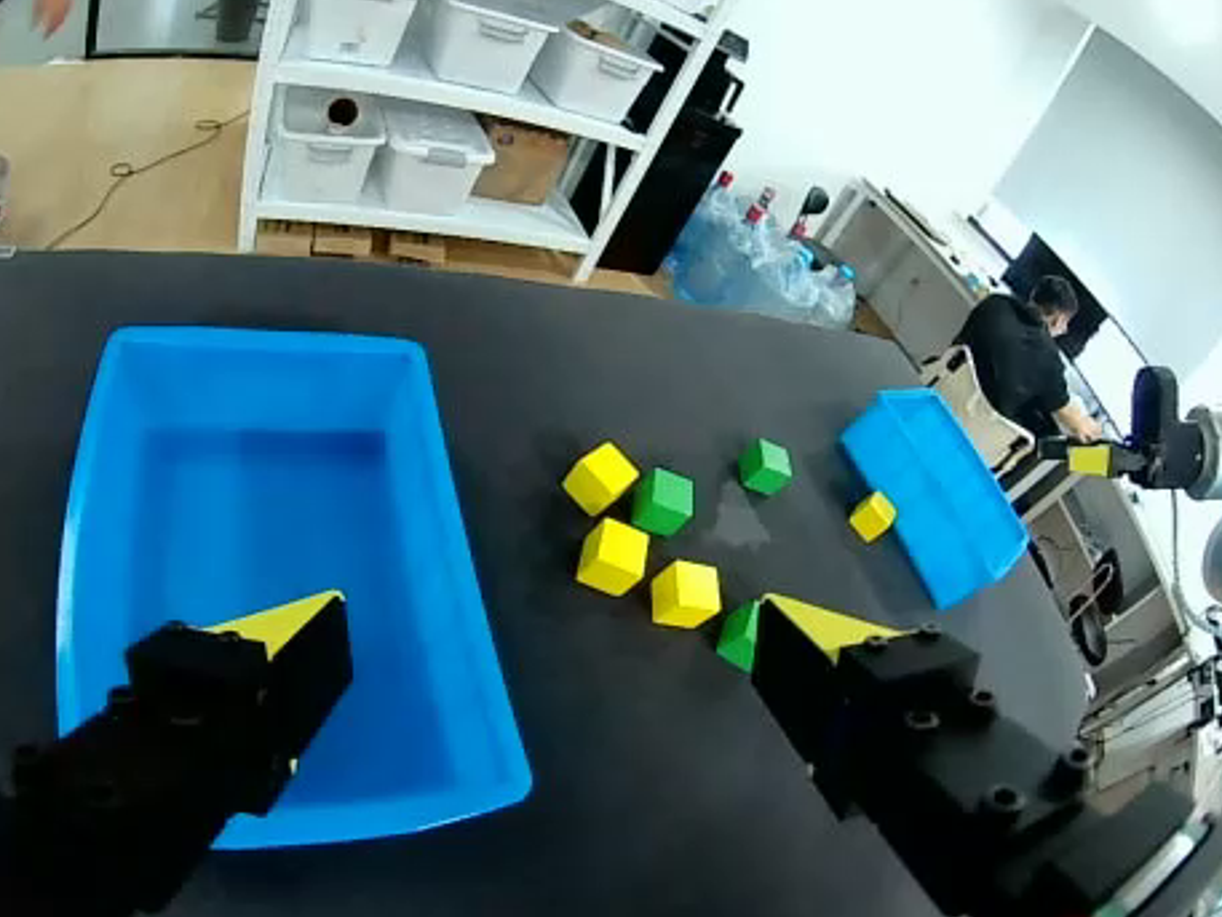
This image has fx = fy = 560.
Could a parallel gripper set to 6.9 centimeters close around the yellow cube at pixel (616, 552)? Return JSON.

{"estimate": true}

How far from the camera would you say the green cube at pixel (664, 503) is, in centimeters? Return JSON.

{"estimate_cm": 35}

